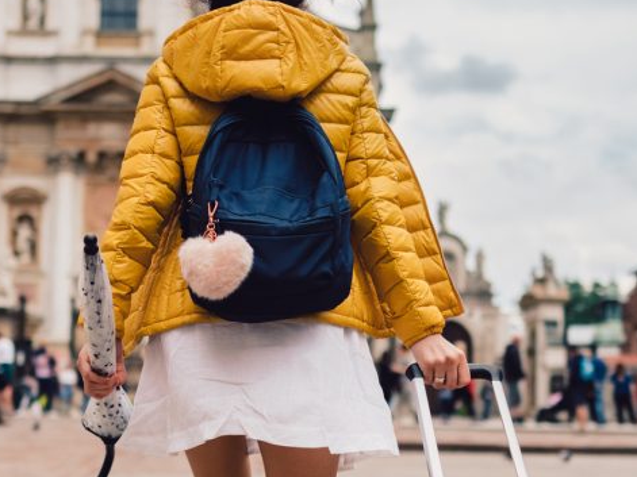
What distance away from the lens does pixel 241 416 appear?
203cm

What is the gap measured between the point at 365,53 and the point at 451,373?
119 feet

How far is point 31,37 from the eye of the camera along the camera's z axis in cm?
3637

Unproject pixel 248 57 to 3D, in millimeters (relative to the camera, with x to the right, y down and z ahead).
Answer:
(-137, -347, 2124)

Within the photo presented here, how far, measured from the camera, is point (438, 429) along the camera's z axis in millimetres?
21947

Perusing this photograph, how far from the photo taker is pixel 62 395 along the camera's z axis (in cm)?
2725

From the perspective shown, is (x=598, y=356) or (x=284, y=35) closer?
(x=284, y=35)

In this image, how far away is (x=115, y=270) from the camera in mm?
2125

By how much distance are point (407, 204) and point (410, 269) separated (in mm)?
159

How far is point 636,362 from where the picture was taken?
49541 millimetres

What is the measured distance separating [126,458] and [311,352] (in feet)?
38.8

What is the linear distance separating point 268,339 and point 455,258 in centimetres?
4015

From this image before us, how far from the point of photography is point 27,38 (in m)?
36.4

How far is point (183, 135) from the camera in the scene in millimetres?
2219

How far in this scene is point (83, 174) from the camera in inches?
1388

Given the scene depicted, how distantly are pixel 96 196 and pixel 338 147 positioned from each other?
33746mm

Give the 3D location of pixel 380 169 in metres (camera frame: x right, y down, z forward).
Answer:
(0.13, -0.14, 2.24)

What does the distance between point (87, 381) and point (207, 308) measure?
15.1 inches

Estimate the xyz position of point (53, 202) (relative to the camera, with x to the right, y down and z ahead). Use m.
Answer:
(-8.62, -1.16, 35.20)

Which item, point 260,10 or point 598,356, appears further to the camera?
point 598,356
